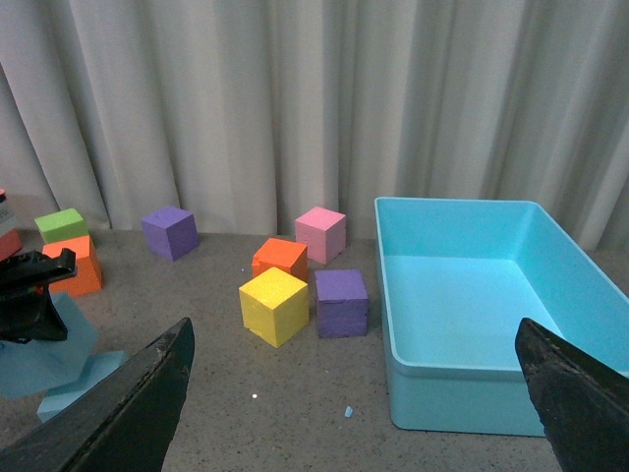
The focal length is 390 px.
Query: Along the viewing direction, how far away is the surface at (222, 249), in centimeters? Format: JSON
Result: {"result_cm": 65.8}
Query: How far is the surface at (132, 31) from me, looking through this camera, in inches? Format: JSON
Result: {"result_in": 21.7}
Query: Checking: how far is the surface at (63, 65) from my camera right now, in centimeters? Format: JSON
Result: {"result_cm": 60.3}
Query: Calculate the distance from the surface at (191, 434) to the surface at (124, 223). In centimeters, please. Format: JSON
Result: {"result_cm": 47.7}
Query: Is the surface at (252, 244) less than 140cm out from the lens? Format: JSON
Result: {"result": true}
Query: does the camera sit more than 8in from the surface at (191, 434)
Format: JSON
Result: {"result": true}
